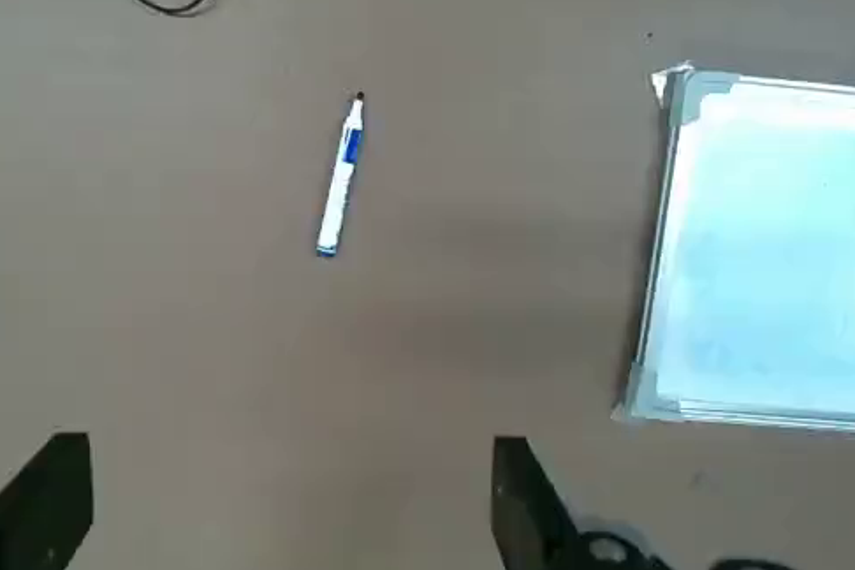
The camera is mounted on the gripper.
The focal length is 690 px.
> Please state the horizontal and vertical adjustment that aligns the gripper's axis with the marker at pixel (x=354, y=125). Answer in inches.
right: 0.8, then up: 3.1
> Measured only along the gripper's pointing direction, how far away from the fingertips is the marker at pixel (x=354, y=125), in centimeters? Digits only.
40.6
